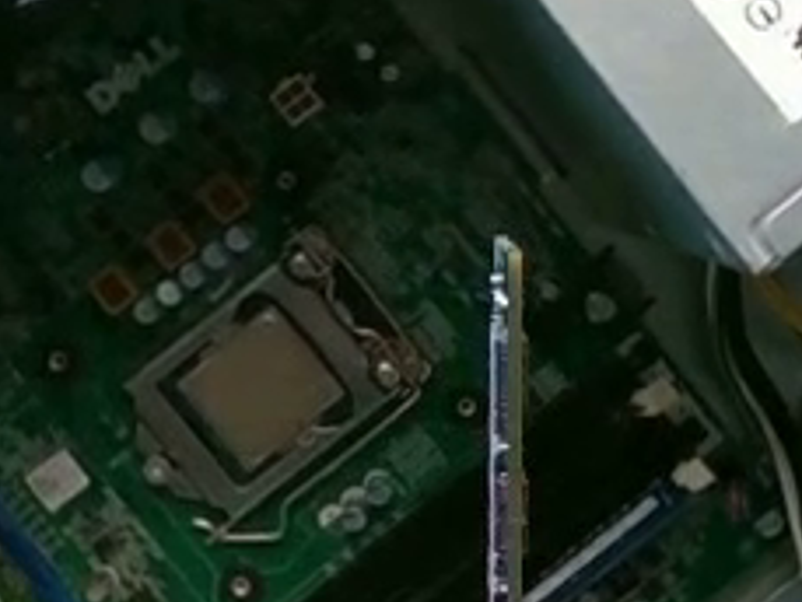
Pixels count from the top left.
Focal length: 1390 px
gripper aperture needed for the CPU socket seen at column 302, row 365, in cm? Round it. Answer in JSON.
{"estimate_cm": 5}
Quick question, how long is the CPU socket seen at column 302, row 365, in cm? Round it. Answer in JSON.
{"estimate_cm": 7}
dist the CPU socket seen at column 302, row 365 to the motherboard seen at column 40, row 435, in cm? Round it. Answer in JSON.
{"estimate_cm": 7}
